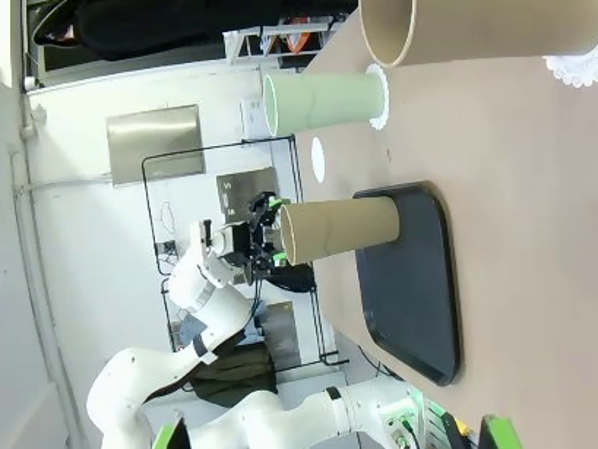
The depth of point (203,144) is 4.52 metres.
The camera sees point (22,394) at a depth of 3.39 metres.
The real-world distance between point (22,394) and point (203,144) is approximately 2.53 metres.
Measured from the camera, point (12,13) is 3.86 metres away.
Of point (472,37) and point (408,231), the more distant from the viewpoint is point (408,231).
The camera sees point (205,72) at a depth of 4.54 metres.
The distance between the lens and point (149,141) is 4.46 metres.
